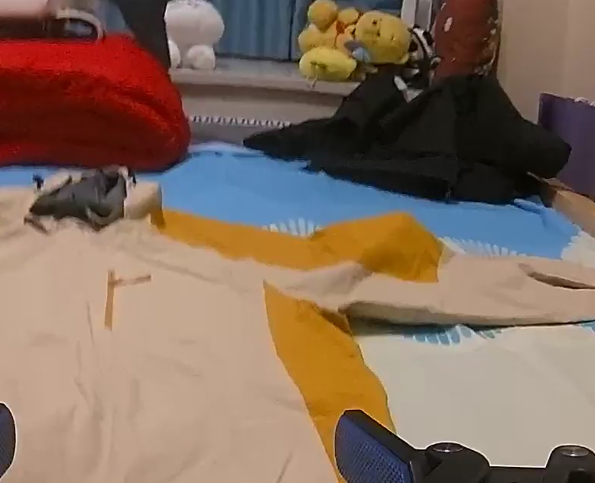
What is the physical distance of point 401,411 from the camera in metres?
0.474

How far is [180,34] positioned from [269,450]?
1.362 meters

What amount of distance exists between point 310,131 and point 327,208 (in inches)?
16.03

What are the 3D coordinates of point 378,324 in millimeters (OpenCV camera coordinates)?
(90, 89, 620)

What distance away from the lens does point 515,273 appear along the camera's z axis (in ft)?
2.582

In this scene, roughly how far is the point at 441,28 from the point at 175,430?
1639 mm

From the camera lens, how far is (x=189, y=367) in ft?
1.571

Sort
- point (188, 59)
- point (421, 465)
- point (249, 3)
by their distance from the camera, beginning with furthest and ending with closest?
1. point (249, 3)
2. point (188, 59)
3. point (421, 465)

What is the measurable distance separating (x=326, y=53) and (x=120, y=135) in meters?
0.772

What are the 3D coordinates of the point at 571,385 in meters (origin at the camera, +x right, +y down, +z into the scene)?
(0.295, 0.142, 0.538)

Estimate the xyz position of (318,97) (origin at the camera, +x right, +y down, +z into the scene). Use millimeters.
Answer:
(68, -403, 1574)

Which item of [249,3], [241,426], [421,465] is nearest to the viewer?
[421,465]

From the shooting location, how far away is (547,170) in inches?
45.13

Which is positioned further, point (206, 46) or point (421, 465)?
point (206, 46)

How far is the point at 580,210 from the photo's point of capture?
1.052m

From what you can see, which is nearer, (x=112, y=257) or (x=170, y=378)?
(x=170, y=378)

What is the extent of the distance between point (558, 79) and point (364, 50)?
2.066 feet

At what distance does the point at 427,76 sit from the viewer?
1.724 meters

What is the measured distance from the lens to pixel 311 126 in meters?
1.363

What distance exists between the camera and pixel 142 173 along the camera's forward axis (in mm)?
1061

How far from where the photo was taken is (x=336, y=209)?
97.4 cm

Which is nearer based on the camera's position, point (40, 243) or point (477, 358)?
point (477, 358)

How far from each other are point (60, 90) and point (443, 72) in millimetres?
1181
